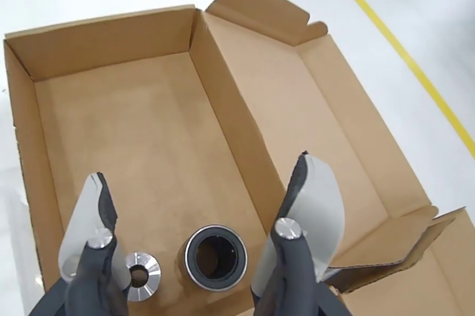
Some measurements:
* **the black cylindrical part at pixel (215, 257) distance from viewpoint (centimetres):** 25
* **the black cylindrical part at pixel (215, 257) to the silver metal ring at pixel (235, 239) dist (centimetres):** 5
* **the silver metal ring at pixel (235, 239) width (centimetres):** 5
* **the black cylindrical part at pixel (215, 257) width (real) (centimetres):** 5
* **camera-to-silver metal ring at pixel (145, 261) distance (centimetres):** 21
